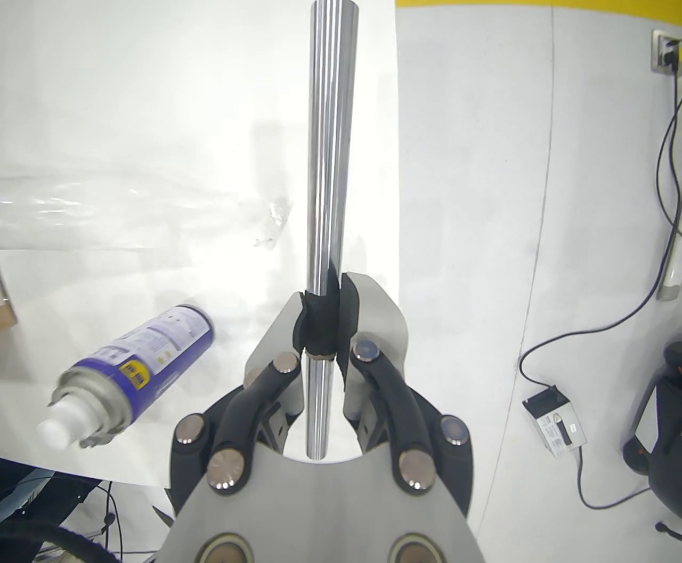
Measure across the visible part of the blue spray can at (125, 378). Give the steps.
Real span ~ 4.1 cm
Opposite edges: (101, 348), (149, 406)
Apparent span = sqrt((149 - 101)**2 + (406 - 348)**2) = 75 px
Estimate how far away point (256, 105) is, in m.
0.161
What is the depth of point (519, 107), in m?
0.650
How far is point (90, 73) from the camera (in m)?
0.163
